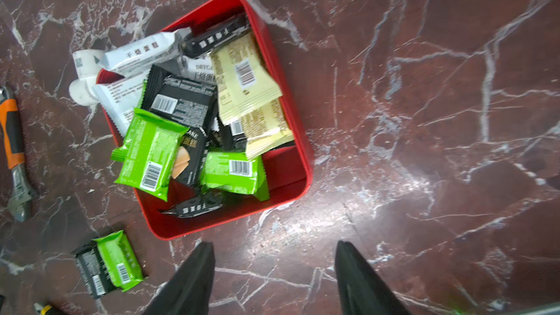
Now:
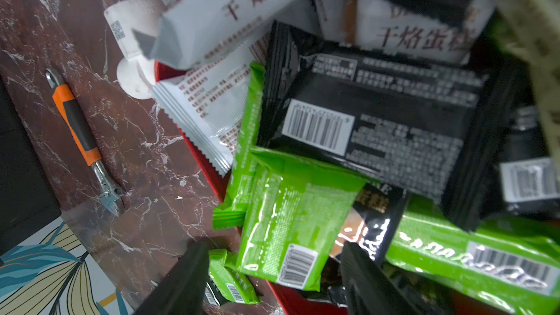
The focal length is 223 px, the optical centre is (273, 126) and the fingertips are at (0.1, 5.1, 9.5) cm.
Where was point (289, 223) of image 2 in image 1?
[148, 147]
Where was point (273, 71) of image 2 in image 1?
[151, 82]
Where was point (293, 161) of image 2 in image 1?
[153, 117]
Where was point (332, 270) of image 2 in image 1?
[176, 195]
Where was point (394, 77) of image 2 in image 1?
[190, 86]
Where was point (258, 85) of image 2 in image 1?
[145, 89]
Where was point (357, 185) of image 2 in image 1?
[179, 129]
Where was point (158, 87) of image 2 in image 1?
[96, 86]
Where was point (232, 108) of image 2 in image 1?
[133, 101]
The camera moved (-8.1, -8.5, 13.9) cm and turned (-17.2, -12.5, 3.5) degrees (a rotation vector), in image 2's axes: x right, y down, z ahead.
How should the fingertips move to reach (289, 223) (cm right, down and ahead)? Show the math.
Same point in image 1: (148, 147)
Lens distortion: small
Without the rotation = (148, 147) rotated by (17.2, 12.5, -3.5) degrees = (204, 86)
Disparity in y = 86 - 223 = -137 px
Pixels from centre = 86 - 126 = -40 px
Depth = (focal length * move down - pixels from centre * move ahead) / disparity = (223 * (-8.5) - (-40) * 13.9) / (-137) = (-1895.5 - (-556)) / (-137) = -1339.5 / (-137) = 9.8 cm
Right of the camera ~ 0.7 cm
Down from the camera ~ 4.0 cm
From the fingertips = (right, down, depth) - fingertips = (0.7, 4.0, 9.8) - (0.1, 5.1, 9.5) = (0.6, -1.1, 0.3) cm
Would the fingertips close on that exact spot? maybe
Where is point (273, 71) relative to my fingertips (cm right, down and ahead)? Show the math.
Same point in image 1: (151, 82)
Lens distortion: small
Without the rotation = (151, 82) rotated by (17.2, 12.5, -3.5) degrees = (195, 20)
Disparity in x = 195 - 273 = -78 px
Pixels from centre = 195 - 273 = -78 px
Depth = (focal length * move right - pixels from centre * move ahead) / disparity = (223 * (-8.1) - (-78) * 13.9) / (-78) = (-1806.3 - (-1084.2)) / (-78) = -722.1 / (-78) = 9.3 cm
Right of the camera ~ 0.0 cm
Down from the camera ~ -2.1 cm
From the fingertips = (right, down, depth) - fingertips = (0.0, -2.1, 9.3) - (0.1, 5.1, 9.5) = (-0.1, -7.2, -0.2) cm
Would the fingertips close on that exact spot? no
